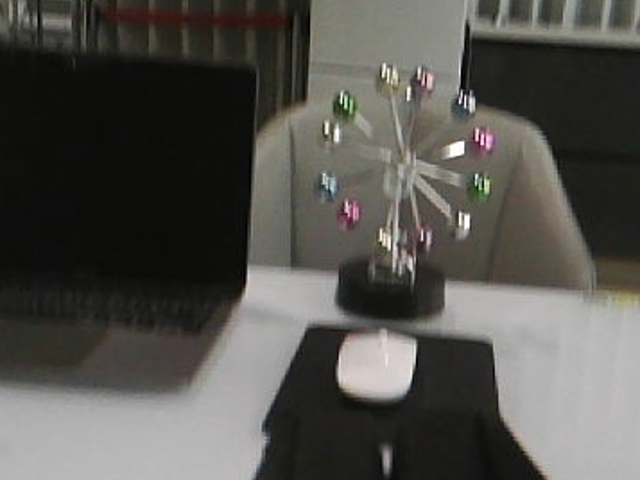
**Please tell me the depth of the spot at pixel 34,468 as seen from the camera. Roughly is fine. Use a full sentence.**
The z-distance from the camera to the spot at pixel 34,468 is 21 in.

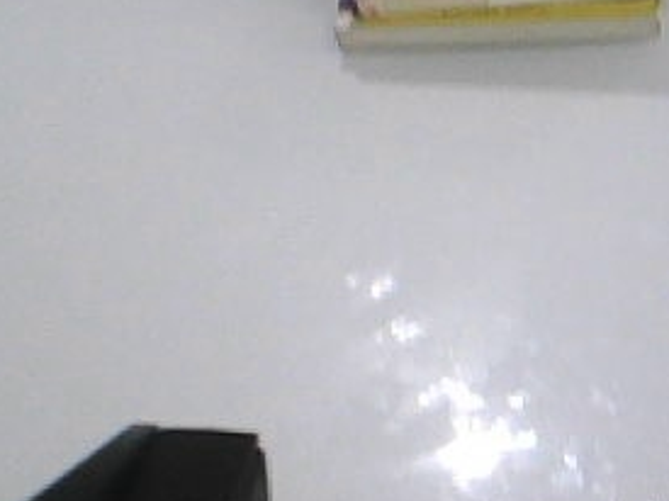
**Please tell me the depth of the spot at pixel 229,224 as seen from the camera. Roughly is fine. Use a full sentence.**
The z-distance from the camera to the spot at pixel 229,224 is 20 in.

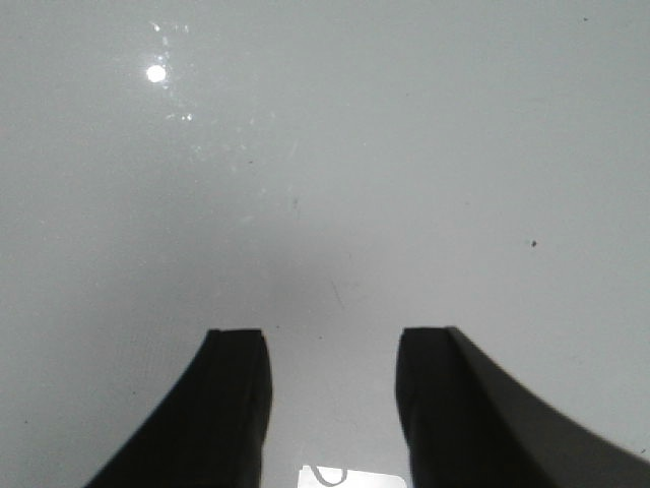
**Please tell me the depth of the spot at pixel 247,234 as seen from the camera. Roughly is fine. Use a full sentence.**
The z-distance from the camera to the spot at pixel 247,234 is 12 in.

